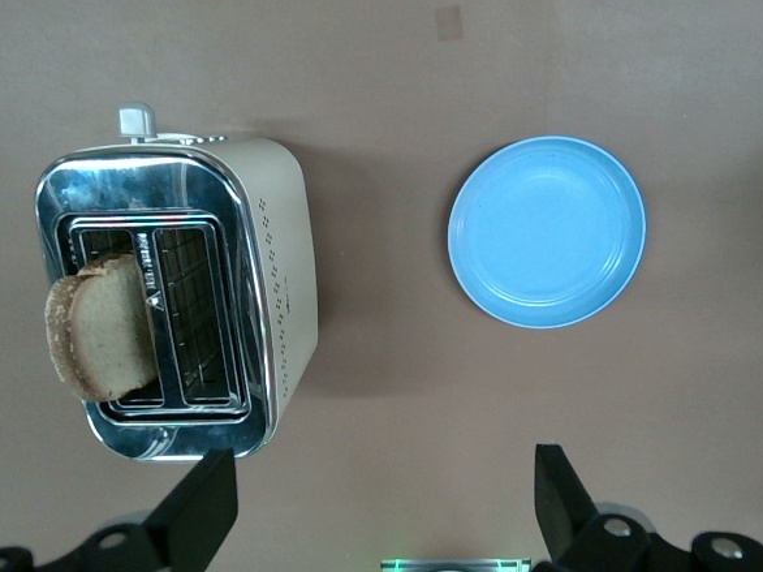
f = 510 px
[request] Viewing the camera frame through a mirror by mistake, on which side of the gripper would the toaster seem to be, left or right?
(a) left
(b) right
[reply] b
[request] Which side, left or right, should the arm veer to avoid clipping the toaster?
(a) left
(b) right
[reply] b
